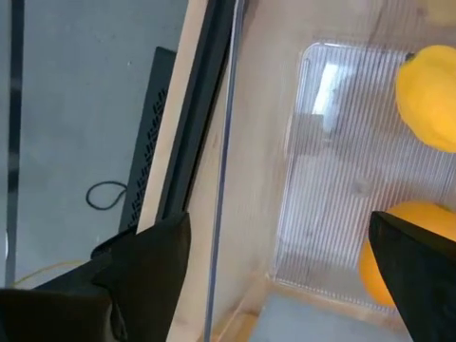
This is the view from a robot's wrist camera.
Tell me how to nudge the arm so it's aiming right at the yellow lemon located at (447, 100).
9.6 cm to the right, 3.7 cm up.
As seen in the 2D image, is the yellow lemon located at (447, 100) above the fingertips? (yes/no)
Yes.
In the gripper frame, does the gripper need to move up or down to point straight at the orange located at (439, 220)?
Down.
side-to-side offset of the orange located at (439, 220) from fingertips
10.0 cm to the right.
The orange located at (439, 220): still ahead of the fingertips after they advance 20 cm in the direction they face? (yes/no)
No.
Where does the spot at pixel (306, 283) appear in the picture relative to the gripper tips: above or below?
Below.
